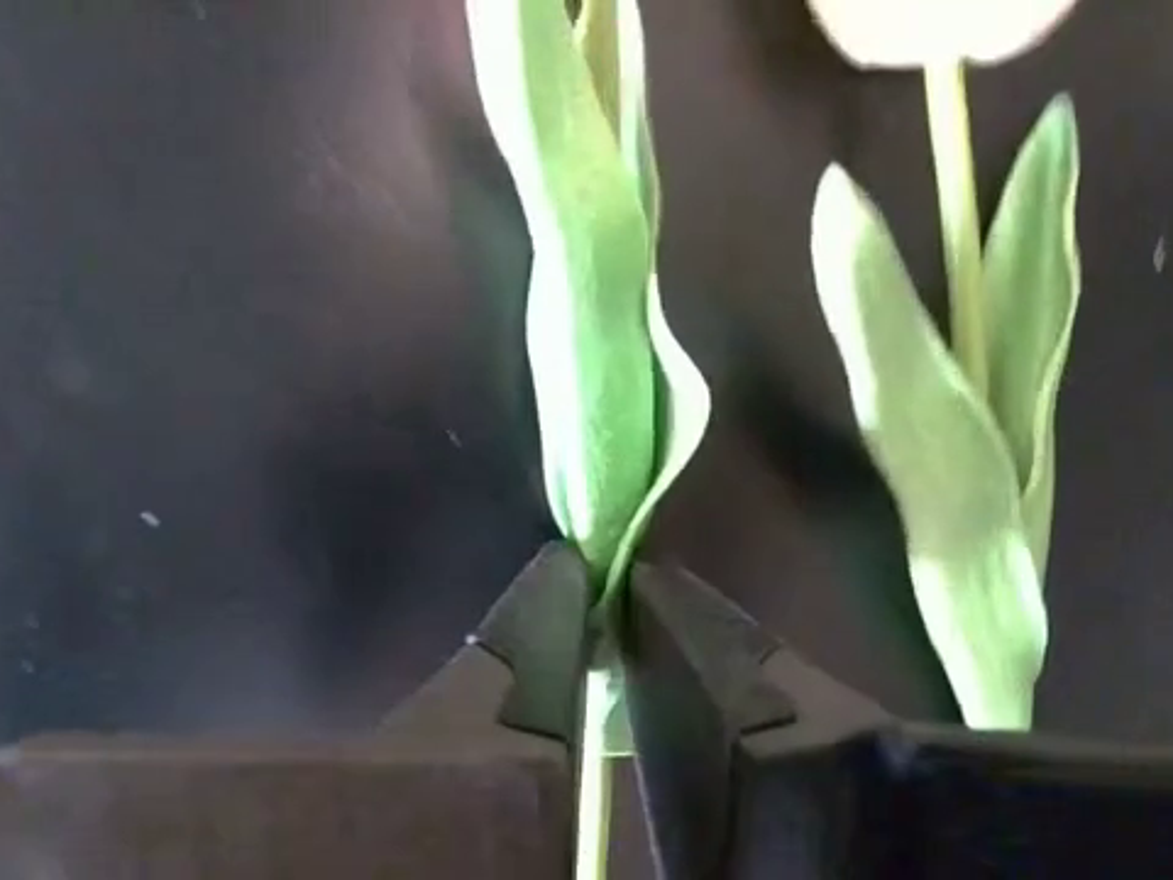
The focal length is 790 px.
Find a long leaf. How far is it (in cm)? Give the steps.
Location: (927, 426)
Endpoints: (879, 463), (992, 425)
Apparent span = sqrt((992 - 879)^2 + (463 - 425)^2) = 119 px
Real span: about 1.7 cm
Distance from the camera = focal length * real span / apparent span = 790 * 1.7 / 119 = 11.3 cm
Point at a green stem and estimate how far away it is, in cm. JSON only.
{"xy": [944, 74], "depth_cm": 11.7}
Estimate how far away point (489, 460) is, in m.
0.112
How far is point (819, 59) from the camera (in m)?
0.115
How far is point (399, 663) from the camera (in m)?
0.113
